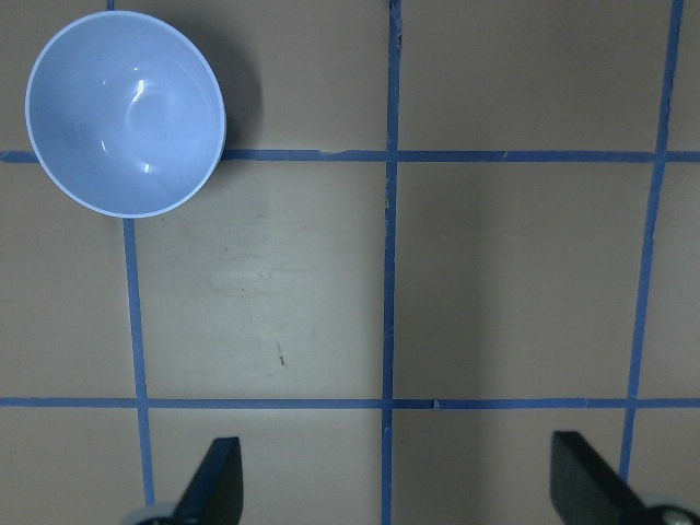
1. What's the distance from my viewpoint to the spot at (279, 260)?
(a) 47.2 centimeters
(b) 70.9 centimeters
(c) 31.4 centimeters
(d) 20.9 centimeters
(a)
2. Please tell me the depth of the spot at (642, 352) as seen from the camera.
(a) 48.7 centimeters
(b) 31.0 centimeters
(a)
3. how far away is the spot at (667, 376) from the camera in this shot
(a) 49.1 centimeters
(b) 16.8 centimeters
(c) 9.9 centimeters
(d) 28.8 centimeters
(a)
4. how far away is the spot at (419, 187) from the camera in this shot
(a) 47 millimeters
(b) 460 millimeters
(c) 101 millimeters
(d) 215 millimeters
(b)
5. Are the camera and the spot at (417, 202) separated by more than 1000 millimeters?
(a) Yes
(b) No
(b)
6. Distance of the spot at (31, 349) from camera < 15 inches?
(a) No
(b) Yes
(a)
